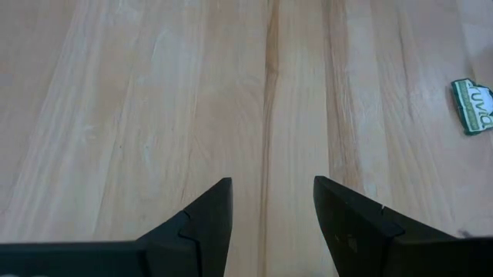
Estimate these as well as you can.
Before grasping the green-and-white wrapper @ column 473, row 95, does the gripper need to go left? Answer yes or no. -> No.
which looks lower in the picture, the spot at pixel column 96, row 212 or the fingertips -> The spot at pixel column 96, row 212.
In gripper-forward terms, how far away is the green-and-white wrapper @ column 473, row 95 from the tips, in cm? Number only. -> 11.0
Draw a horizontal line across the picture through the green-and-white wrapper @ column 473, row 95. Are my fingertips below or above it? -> Below.
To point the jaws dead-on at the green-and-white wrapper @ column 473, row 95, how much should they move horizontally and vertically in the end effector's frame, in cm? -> 17.7 to the right / 2.1 up
